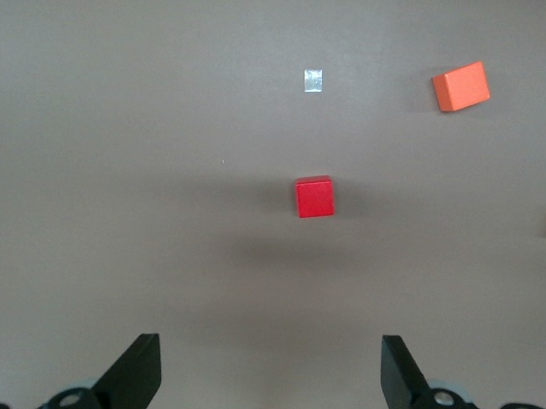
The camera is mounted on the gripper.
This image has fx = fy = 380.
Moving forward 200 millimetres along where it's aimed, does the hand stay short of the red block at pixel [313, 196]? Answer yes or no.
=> Yes.
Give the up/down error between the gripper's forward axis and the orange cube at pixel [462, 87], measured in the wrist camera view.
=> Moving 180 millimetres up aligns it.
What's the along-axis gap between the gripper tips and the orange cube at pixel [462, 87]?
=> The orange cube at pixel [462, 87] is 329 millimetres ahead.
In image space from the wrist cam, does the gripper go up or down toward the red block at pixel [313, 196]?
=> Camera frame says up.
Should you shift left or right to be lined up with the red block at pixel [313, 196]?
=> It's right for the red block at pixel [313, 196].
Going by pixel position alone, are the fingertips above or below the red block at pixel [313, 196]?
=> In the picture, the fingertips are below the red block at pixel [313, 196].
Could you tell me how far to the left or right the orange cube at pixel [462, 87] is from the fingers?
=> Maybe 221 millimetres right.
